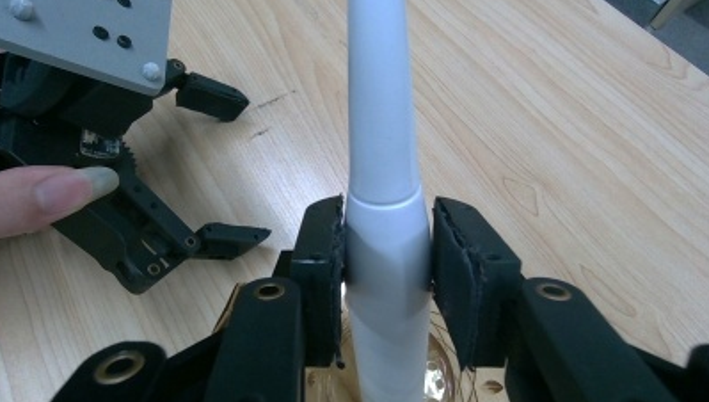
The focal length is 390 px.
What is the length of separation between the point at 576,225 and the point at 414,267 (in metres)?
0.190

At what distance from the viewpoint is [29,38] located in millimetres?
113

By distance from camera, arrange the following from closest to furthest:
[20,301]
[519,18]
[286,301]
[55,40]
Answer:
1. [286,301]
2. [55,40]
3. [20,301]
4. [519,18]

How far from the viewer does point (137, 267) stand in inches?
6.28

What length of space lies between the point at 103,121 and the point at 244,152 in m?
0.106

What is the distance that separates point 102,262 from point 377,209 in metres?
0.146

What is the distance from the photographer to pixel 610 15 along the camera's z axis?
0.311 meters

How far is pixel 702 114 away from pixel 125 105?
0.357m

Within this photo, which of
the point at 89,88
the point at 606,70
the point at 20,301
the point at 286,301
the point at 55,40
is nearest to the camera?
the point at 286,301

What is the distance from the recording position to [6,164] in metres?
0.148

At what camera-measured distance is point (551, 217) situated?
237 millimetres

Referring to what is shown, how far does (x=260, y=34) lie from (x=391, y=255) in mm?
269

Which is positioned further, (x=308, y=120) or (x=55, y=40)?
(x=308, y=120)

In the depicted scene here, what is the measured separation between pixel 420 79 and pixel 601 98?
5.14 inches

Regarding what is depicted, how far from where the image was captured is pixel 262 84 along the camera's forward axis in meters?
0.281

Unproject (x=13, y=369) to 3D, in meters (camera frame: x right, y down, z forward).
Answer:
(-0.177, 0.087, 0.199)

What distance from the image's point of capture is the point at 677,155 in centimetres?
25.7

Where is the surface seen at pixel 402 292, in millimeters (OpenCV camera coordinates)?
(11, 22, 91)

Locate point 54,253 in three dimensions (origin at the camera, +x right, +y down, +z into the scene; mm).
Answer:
(-177, 31, 226)

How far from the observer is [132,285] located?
0.165 m

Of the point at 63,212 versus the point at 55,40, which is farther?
the point at 63,212

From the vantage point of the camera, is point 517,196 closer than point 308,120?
Yes

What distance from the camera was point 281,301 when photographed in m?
0.067
